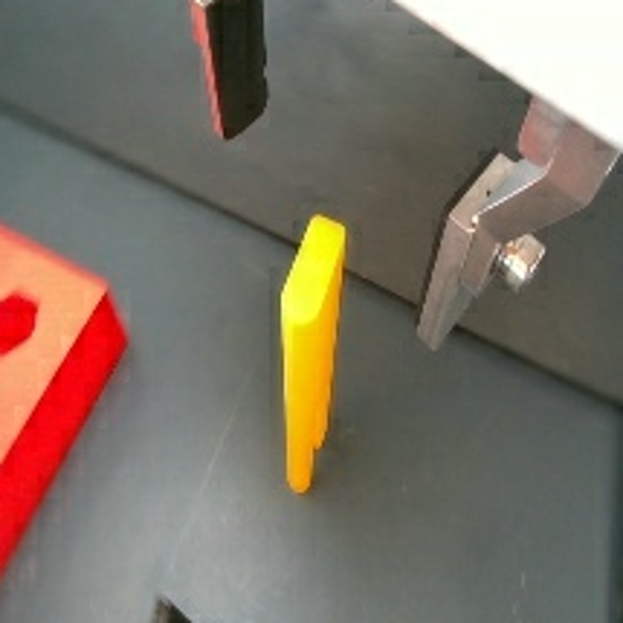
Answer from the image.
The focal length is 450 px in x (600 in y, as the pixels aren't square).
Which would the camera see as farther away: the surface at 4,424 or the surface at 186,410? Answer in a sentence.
Comparing how far the surface at 4,424 and the surface at 186,410 are from the camera, the farther is the surface at 186,410.

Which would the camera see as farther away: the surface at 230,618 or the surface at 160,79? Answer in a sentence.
Comparing how far the surface at 230,618 and the surface at 160,79 are from the camera, the farther is the surface at 160,79.

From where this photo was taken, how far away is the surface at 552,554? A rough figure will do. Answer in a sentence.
The surface at 552,554 appears at a camera distance of 279 mm.

